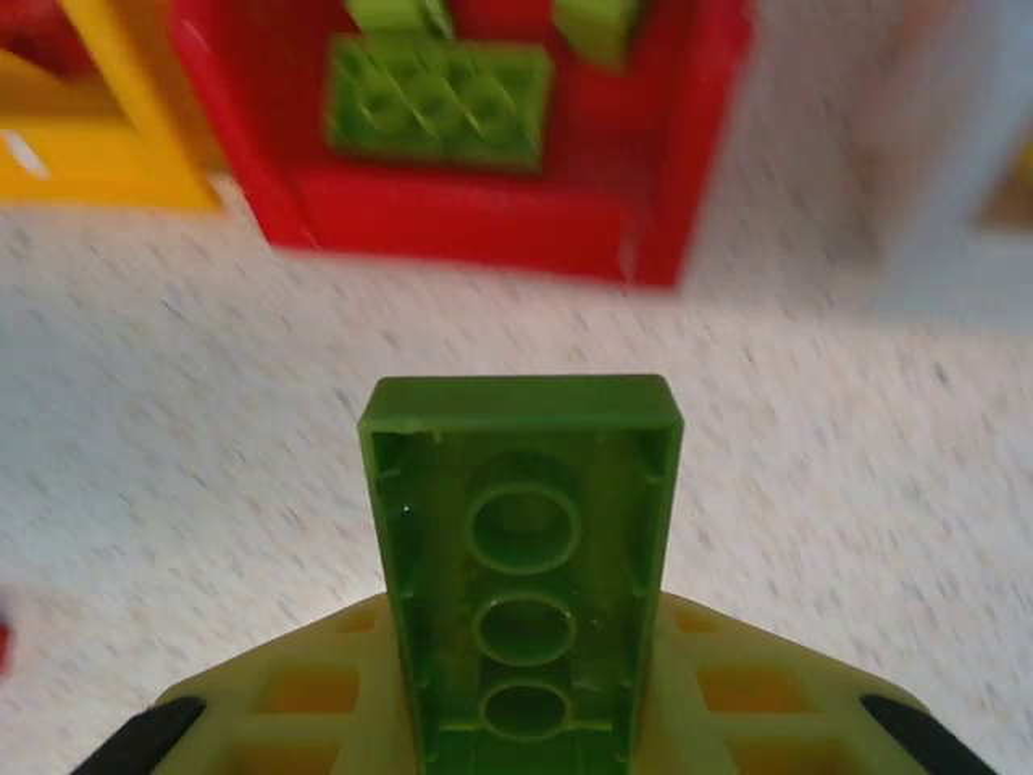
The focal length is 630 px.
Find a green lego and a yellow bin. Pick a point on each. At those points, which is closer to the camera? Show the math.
Green lego: at (522, 491), depth ≈ 6.7 cm
Yellow bin: at (120, 136), depth ≈ 17.1 cm
Depths: 6.7 < 17.1
Closer: green lego
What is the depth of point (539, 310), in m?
0.205
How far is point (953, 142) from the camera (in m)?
0.137
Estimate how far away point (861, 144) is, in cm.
18.8
